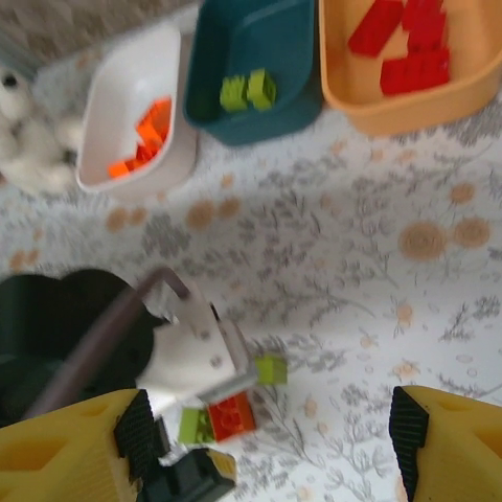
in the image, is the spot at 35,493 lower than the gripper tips yes
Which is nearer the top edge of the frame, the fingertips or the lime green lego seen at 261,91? the lime green lego seen at 261,91
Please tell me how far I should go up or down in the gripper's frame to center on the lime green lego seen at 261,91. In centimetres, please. up 4 cm
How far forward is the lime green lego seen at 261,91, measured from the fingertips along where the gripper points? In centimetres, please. 44 cm
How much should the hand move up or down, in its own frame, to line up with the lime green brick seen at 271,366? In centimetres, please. down 17 cm
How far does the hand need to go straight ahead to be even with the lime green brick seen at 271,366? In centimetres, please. 21 cm
